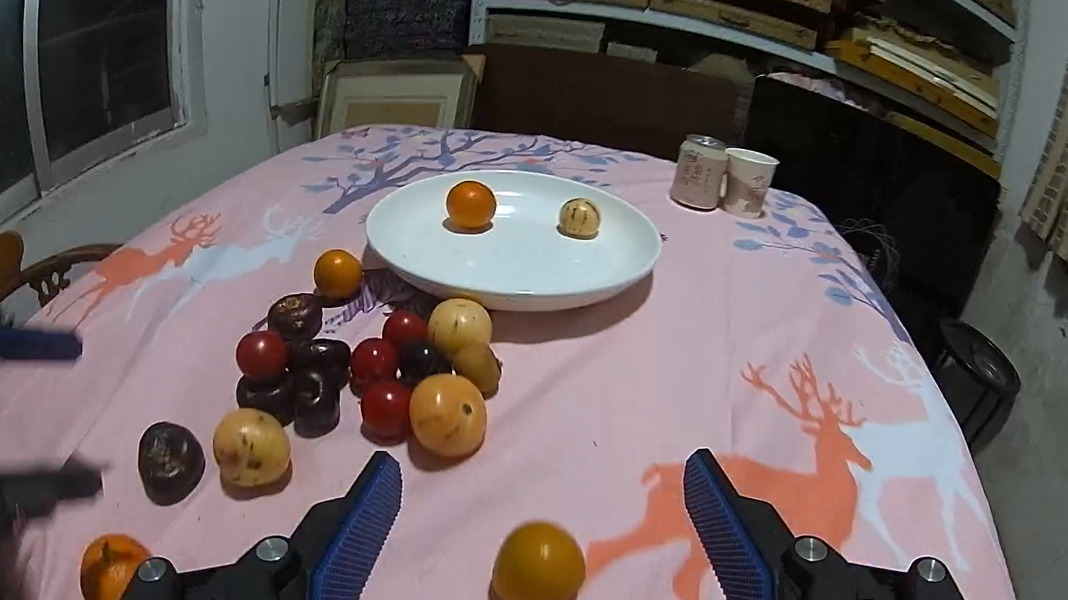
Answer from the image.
### To drag a cursor across this photo from the paper cup to the pale round fruit at pixel x=579, y=218, which way would you move the mouse, left or right? Return JSON.
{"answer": "left"}

### Seen by the camera, which item is not farther left, the paper cup or the lone orange-yellow fruit at pixel x=538, y=568? Return JSON.
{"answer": "the paper cup"}

### For an observer way out past the lone orange-yellow fruit at pixel x=538, y=568 and the pale round fruit at pixel x=579, y=218, facing the camera, which would be the background object, the lone orange-yellow fruit at pixel x=538, y=568 or the pale round fruit at pixel x=579, y=218? Return JSON.
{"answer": "the lone orange-yellow fruit"}

